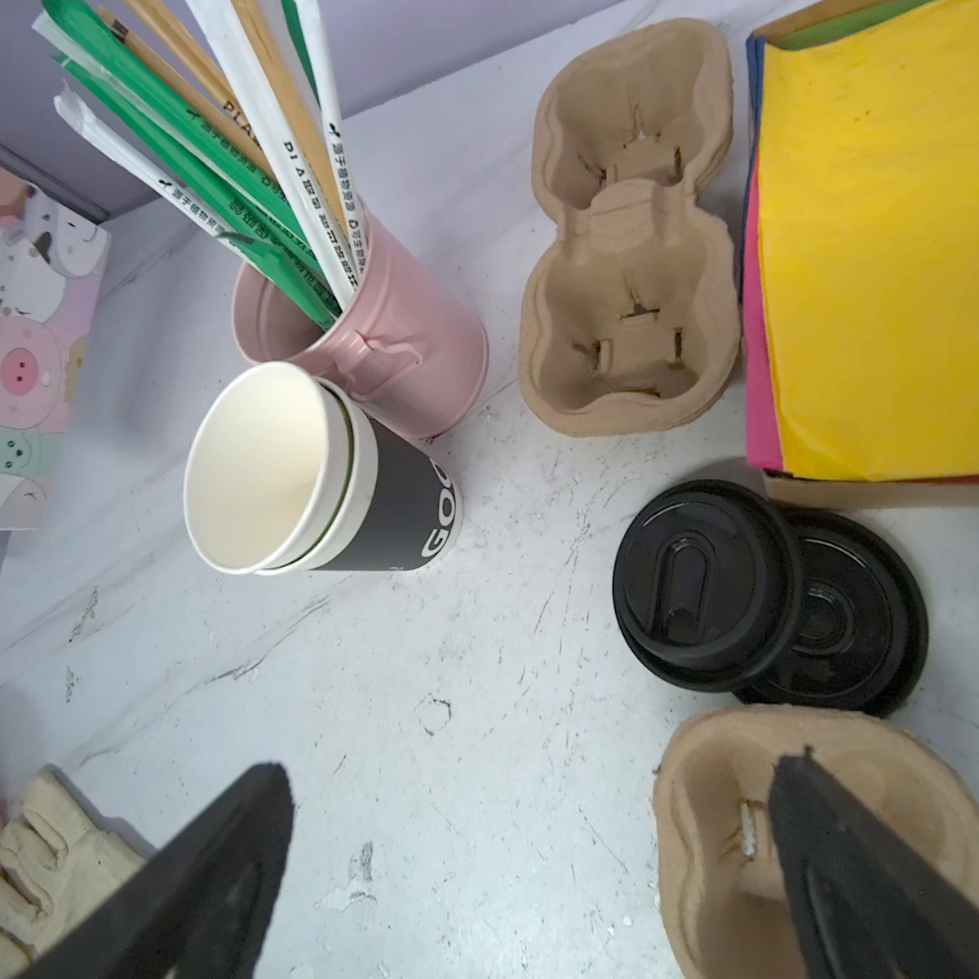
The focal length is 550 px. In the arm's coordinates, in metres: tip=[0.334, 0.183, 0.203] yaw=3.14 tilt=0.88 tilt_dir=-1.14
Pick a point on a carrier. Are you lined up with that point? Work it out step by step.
Carrier: pixel (877, 764)
Where the gripper would land if it went straight down: (688, 725)
Gap right in the picture: about 0.062 m
Gap up in the picture: about -0.009 m
Picture right, in the arm's axes = (cos(yaw), sin(yaw)) = (cos(3.14), sin(3.14)) = (-1.000, 0.002)
Picture up, in the arm's axes = (-sin(yaw), cos(yaw)) = (-0.002, -1.000)
Move = gap right * picture right + gap up * picture up = 0.062 * (-1.000, 0.002) + (-0.009) * (-0.002, -1.000) = (-0.062, 0.009) m
New position = tip + move = (0.334, 0.183) + (-0.062, 0.009) = (0.272, 0.192) m
Distance to move = sqrt((-0.062)^2 + 0.009^2) = 0.063 m
Lined up (within 0.02 m)? 0.063 >= 0.02, so no
